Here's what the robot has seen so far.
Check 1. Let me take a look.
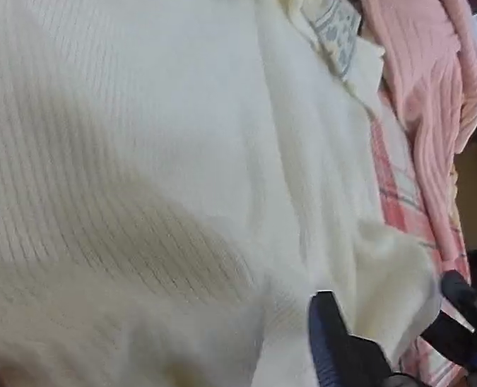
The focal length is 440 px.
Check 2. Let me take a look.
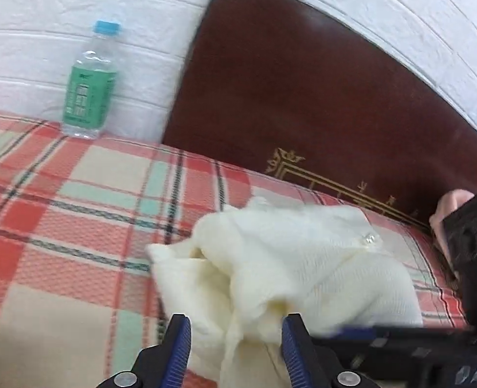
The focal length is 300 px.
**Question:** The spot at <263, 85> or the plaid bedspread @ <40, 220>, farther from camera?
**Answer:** the spot at <263, 85>

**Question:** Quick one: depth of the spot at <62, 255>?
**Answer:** 15.7 centimeters

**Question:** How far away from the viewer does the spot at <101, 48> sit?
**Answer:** 32.5 centimeters

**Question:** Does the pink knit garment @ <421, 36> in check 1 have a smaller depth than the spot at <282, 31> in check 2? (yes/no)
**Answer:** no

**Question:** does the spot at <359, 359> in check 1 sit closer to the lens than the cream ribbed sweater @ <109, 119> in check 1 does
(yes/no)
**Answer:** yes

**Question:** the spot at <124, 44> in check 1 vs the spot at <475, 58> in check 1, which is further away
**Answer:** the spot at <475, 58> in check 1

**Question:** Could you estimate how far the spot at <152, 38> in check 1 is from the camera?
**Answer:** 17.3 centimeters

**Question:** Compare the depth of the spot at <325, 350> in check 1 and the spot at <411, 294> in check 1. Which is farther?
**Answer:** the spot at <411, 294> in check 1

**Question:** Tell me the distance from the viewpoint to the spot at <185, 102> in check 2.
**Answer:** 40.1 centimeters

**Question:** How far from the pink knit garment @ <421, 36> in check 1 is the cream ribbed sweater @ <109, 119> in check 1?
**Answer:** 45.7 centimeters

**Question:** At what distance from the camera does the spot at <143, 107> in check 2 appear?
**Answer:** 39.8 centimeters

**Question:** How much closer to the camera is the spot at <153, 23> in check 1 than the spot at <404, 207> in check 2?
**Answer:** 39.3 centimeters

